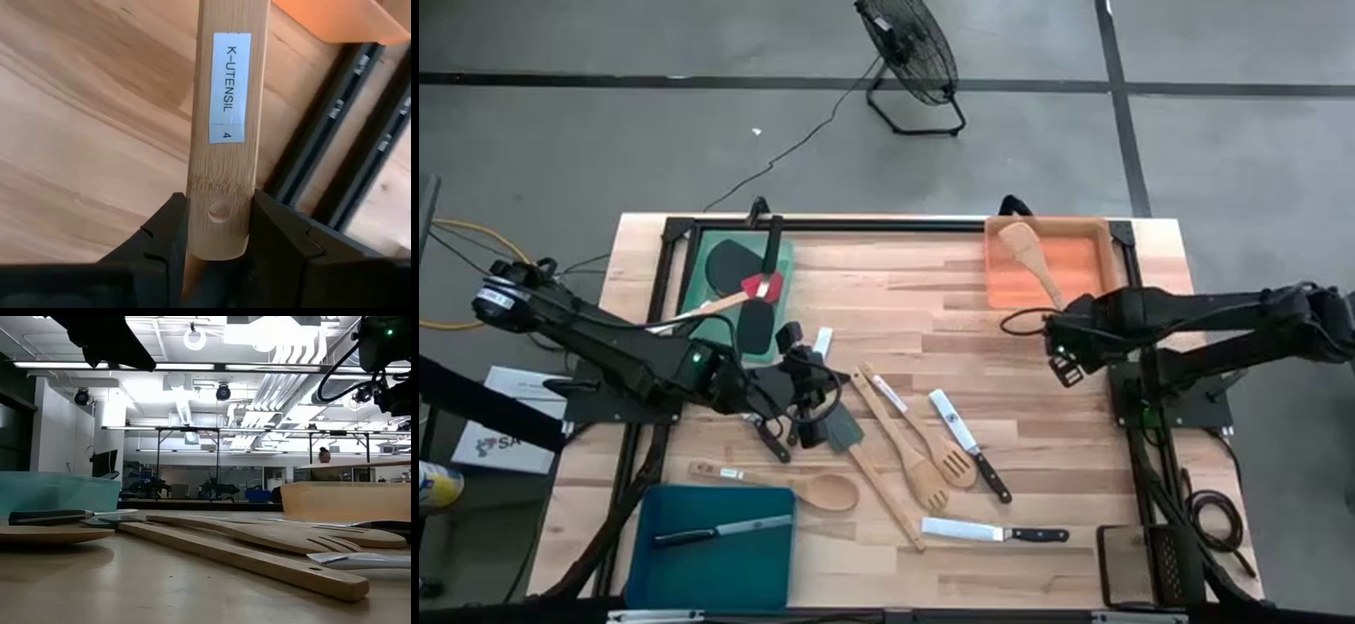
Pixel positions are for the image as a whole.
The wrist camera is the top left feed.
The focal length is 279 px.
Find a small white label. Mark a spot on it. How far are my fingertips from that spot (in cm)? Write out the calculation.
Where the fingertips would meet: pixel (220, 200), depth ~ 10.9 cm
Small white label: pixel (226, 86), depth ~ 9.1 cm
Forward = object depth - fingertip depth = 9.1 - 10.9 = -1.8 cm
Right of the fingertips ~ 0.0 cm
Down from the fingertips ~ -4.1 cm
Total distance = sqrt(forward**2 + right**2 + down**2) = sqrt((-1.8)**2 + 0.0**2 + (-4.1)**2) = 4.5 cm
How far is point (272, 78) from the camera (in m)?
0.21
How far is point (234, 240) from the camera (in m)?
0.10
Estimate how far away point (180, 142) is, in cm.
20.0
